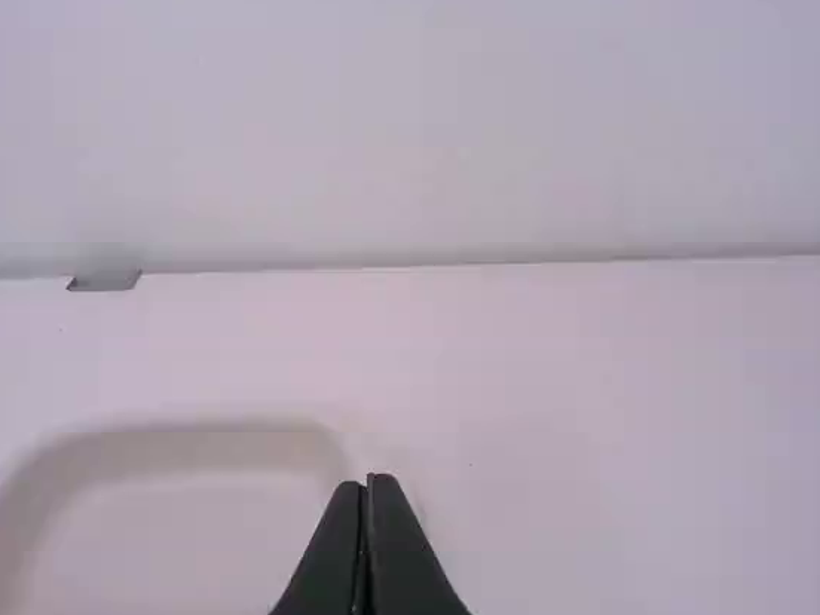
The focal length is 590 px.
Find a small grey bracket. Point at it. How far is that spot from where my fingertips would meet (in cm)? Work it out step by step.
Where the fingertips would meet: pixel (368, 510), depth: about 9.5 cm
Small grey bracket: pixel (106, 281), depth: about 57.7 cm
Ahead = object depth - fingertip depth = 57.7 - 9.5 = 48.2 cm
Right of the fingertips: about -25.7 cm
Down from the fingertips: about -5.0 cm
Straight-line distance = sqrt(ahead^2 + right^2 + down^2) = sqrt(48.2^2 + (-25.7)^2 + (-5.0)^2) = 54.9 cm
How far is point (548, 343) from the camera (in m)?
0.47
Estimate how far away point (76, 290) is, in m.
0.55
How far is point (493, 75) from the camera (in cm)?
51.7
